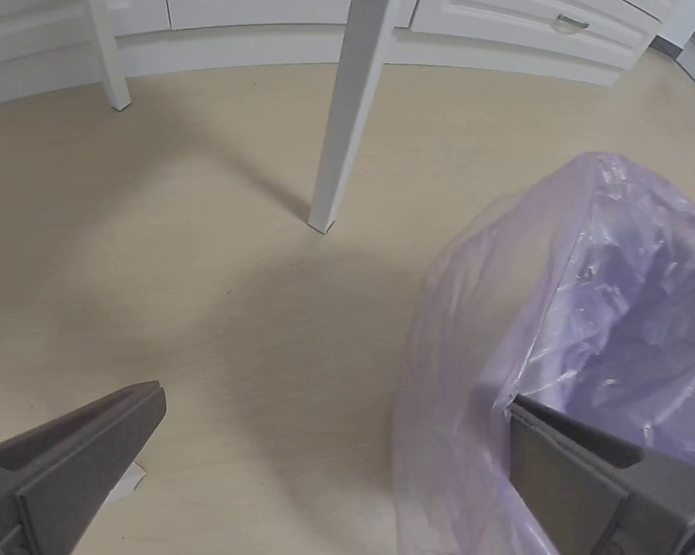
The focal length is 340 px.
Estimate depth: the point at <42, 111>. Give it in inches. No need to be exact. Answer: Around 15 in
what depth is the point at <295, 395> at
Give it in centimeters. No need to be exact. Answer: Around 32 cm
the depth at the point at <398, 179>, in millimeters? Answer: Around 458 mm
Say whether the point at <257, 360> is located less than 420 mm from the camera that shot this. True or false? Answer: True
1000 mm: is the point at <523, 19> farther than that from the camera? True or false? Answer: False
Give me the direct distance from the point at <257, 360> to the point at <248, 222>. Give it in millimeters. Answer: Around 160 mm
